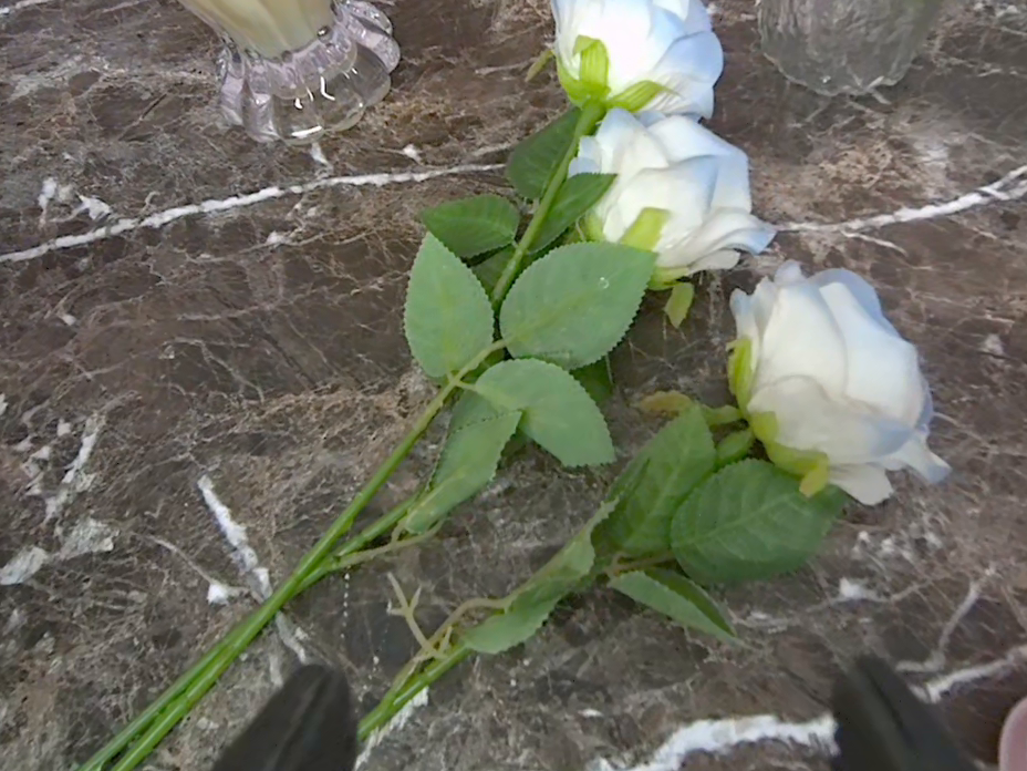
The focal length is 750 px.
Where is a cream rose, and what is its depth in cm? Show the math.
Position in the image: (833, 397)
Endpoints: (745, 414), (915, 353)
Apparent size = √((915 − 745)² + (414 − 353)²) = 181 px
Physical size ≈ 5.5 cm
Distance = focal length × physical size / apparent size = 750 × 5.5 / 181 = 22.8 cm
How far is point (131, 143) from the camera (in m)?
0.374
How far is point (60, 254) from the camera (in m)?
0.344
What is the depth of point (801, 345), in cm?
23.9
